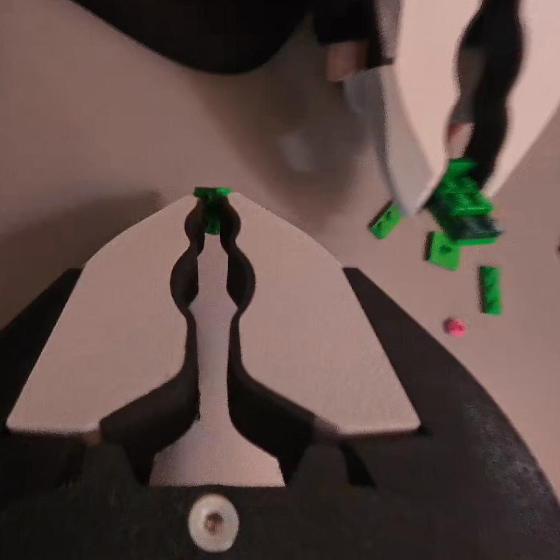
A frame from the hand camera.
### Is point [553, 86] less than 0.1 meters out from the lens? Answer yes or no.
No

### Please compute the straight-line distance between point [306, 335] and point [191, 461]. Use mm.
I'd say 112 millimeters.

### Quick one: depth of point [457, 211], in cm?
Somewhere near 15.1 centimeters.

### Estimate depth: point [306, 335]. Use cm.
Somewhere near 8.2 centimeters.

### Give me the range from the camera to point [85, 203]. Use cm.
It's about 16.1 centimeters away.

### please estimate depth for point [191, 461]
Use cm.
Roughly 16.9 centimeters from the viewpoint.

